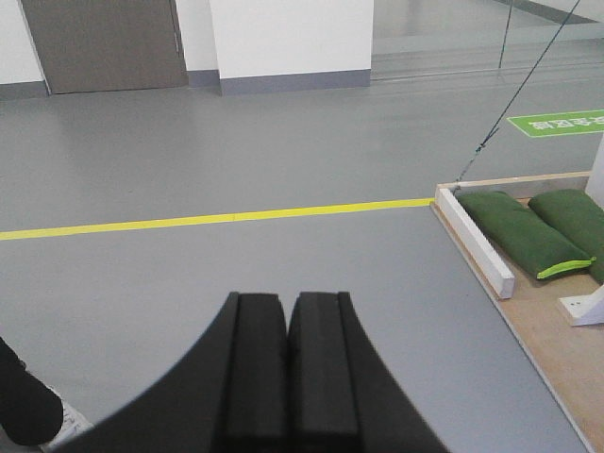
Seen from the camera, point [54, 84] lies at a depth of 3.15 meters.
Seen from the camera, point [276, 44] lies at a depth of 2.85 meters.
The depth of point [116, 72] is 3.13 meters.
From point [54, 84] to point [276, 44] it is 1.53 meters.
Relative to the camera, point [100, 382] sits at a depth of 1.18 meters.
